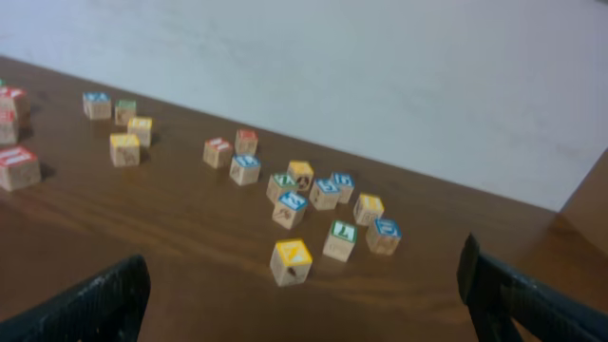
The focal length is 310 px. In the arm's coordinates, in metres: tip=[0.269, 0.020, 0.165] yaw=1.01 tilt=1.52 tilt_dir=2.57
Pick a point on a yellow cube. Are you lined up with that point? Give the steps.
Yellow cube: pixel (290, 258)
Going straight down, the gripper lands: below the image
Error right in the image ≈ 0.022 m
Error up in the image ≈ 0.155 m
Image right, in the arm's axes = (cos(yaw), sin(yaw)) = (cos(1.01), sin(1.01)) = (0.532, 0.847)
Image up, in the arm's axes = (-sin(yaw), cos(yaw)) = (-0.847, 0.532)
Move = error right * image right + error up * image up = 0.022 * (0.532, 0.847) + 0.155 * (-0.847, 0.532) = (-0.120, 0.101) m
Target = tip + move = (0.269, 0.020) + (-0.120, 0.101) = (0.149, 0.121) m
Distance to move = sqrt((-0.120)^2 + 0.101^2) = 0.157 m
Lined up (within 0.02 m)? 0.157 >= 0.02, so no
